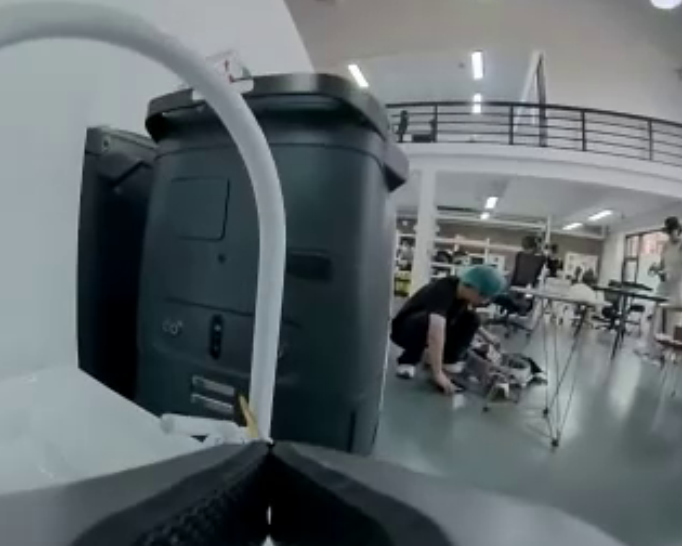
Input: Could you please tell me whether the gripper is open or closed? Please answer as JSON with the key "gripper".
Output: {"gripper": "closed"}
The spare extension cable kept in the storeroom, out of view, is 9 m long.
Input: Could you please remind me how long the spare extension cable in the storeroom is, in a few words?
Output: It is 9 m long.
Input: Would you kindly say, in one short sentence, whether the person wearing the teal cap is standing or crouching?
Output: The person wearing the teal cap is crouching.
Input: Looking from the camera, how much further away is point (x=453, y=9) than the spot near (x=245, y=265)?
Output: Around 3.89 metres.
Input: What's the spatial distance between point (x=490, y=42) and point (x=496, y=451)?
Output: Around 5.84 metres.
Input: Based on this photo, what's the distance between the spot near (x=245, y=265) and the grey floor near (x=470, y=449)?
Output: Around 1.32 metres.
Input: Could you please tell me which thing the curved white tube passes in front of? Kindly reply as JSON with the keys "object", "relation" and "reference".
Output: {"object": "curved white tube", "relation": "in front of", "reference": "large dark bin-like container"}
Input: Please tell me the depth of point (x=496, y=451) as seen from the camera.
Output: Around 1.31 metres.
